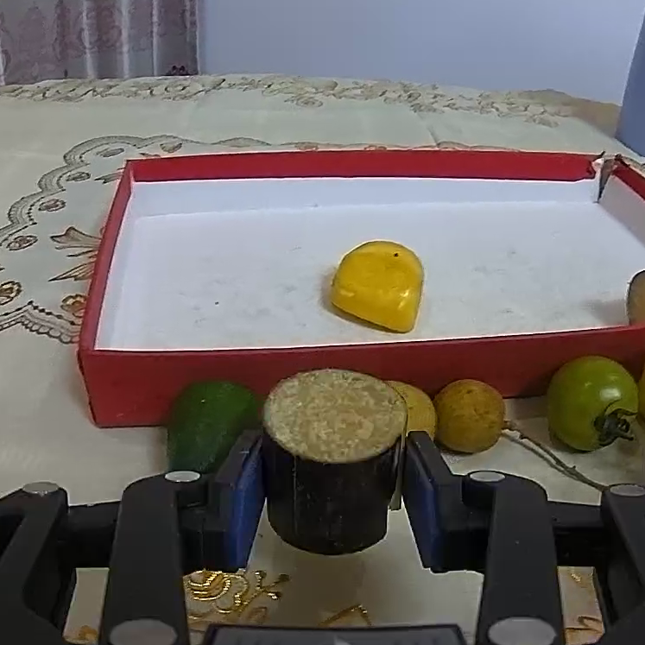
Question: The yellow fruit near (x=471, y=416) — how wide is it in reality in m?
Answer: 0.023 m

Question: How much distance separates the camera from the yellow fruit near (x=471, y=416) in m?
Answer: 0.210 m

